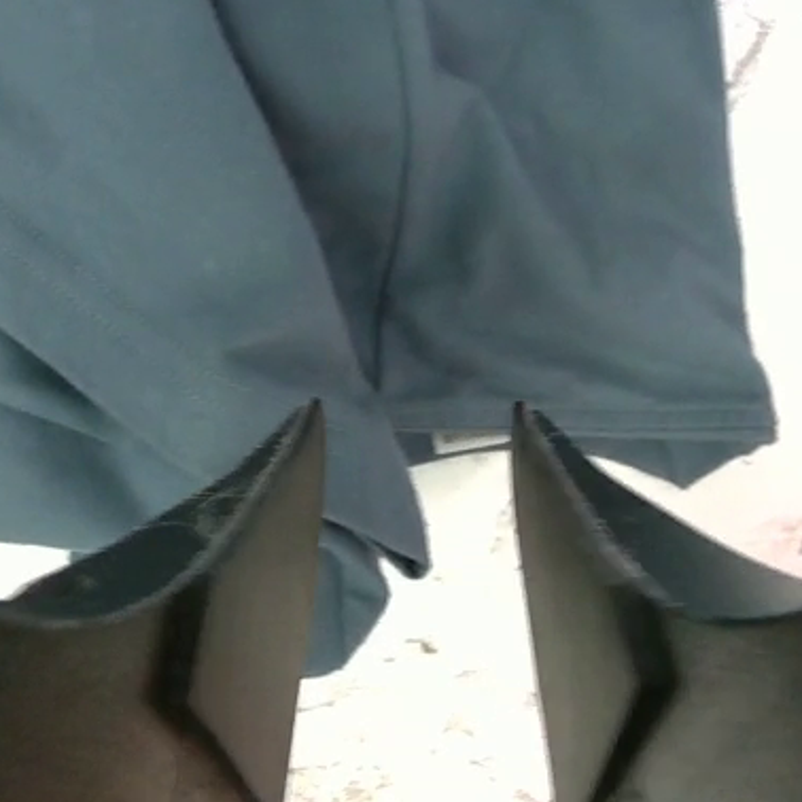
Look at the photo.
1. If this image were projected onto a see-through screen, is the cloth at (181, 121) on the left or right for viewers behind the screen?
right
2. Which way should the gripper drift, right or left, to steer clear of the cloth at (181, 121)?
right
